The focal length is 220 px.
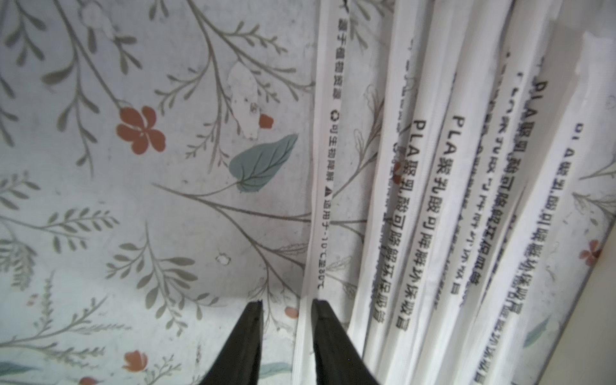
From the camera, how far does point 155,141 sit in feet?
0.28

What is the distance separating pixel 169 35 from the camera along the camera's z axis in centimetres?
8.0

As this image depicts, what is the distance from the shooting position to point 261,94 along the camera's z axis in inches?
3.36

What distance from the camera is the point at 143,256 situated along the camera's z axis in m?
0.09

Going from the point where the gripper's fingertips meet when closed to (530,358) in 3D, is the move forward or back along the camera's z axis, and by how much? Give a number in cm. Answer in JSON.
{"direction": "forward", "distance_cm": 2.8}

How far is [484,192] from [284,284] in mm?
93

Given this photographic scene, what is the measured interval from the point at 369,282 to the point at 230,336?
6.1 centimetres

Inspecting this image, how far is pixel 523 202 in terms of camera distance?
0.09 m

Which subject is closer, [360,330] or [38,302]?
[360,330]

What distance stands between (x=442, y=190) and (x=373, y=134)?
36mm

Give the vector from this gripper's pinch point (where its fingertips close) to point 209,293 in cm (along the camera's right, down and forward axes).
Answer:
(-3.8, -0.6, 0.4)

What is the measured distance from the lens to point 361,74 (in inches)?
3.33

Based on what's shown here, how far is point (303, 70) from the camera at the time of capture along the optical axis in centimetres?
8.5

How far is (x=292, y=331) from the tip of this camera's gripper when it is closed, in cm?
1.8

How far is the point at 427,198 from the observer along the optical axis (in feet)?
0.29

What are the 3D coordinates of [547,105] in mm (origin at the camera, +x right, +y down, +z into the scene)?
(99, -31, 83)

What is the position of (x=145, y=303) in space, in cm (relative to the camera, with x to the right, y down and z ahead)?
(-6.7, 4.8, 9.8)

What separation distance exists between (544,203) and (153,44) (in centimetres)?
16.7

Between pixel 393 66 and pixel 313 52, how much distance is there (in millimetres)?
31

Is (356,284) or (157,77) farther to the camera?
(356,284)

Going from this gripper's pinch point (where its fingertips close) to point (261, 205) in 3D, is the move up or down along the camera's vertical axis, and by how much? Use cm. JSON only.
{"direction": "up", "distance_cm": 4.4}

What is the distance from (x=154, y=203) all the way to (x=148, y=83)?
0.145ft

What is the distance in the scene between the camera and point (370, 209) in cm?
9.4

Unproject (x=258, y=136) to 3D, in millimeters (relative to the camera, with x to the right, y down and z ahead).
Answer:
(-14, -21, 88)
